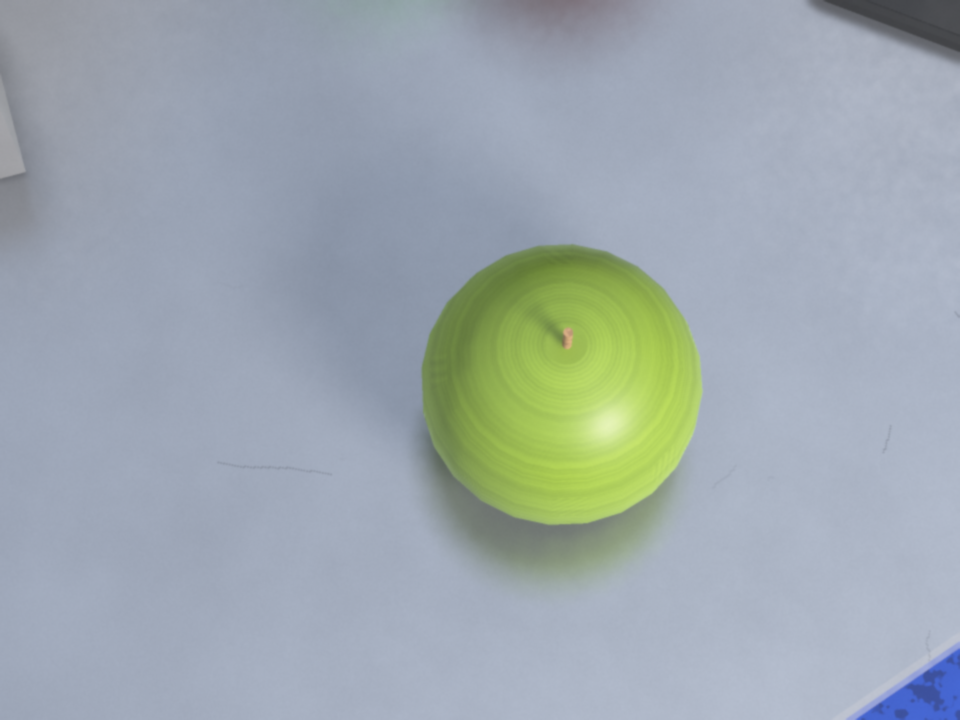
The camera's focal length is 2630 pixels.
Question: Is it more than 31 centimeters from the camera to the surface at (920, 379)?
Answer: yes

Question: Could you estimate how far the surface at (696, 631) is from the camera? A rough figure will do. Reply in plain English.
Answer: The range from the camera to the surface at (696, 631) is 74 centimeters.

Question: how far between the surface at (198, 398) and the surface at (181, 282)
A rough figure will do. Reply in plain English.
Answer: The surface at (198, 398) and the surface at (181, 282) are 4 centimeters apart.

Question: Work out how far the surface at (639, 459) is from the camera's viewpoint. A rough figure will do. Reply in plain English.
Answer: Judging by eye, the surface at (639, 459) is 70 centimeters from the camera.

Question: Along the viewing direction, how far away is the surface at (601, 313)? A rough figure will do. Reply in plain English.
Answer: The distance between the lens and the surface at (601, 313) is 70 centimeters.

